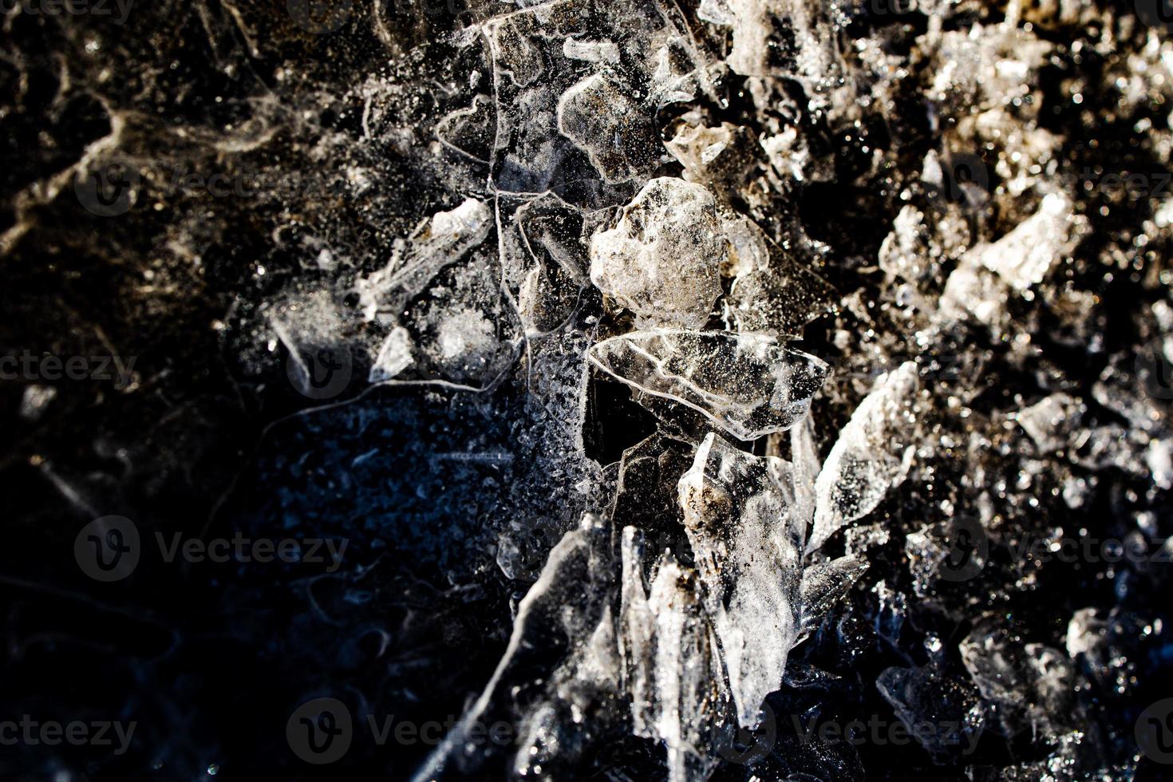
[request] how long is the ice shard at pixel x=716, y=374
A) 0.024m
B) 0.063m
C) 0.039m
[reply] B
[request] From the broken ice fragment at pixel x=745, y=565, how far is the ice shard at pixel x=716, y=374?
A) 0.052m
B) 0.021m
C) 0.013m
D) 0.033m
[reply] A
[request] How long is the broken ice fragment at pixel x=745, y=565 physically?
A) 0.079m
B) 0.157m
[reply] A
